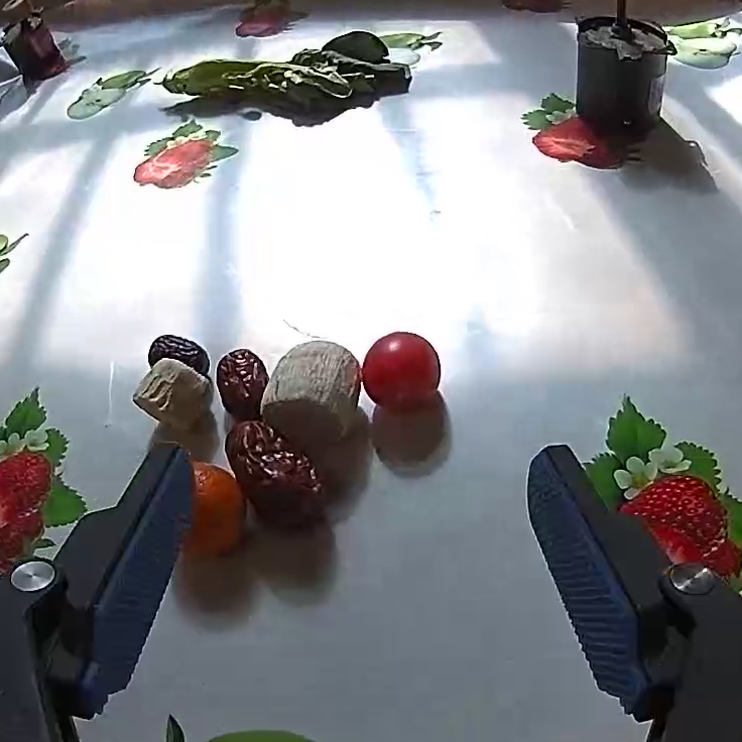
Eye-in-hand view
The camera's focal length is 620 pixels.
Approaching the orange mandarin near <215, 507> to sweep it apart from the red tomato near <401, 366>: come at it from the left or right, in camera terms? Answer: right
If the red tomato near <401, 366> were spun around to face directly away from the orange mandarin near <215, 507>, which side of the picture would it be facing, right or left? Answer: right
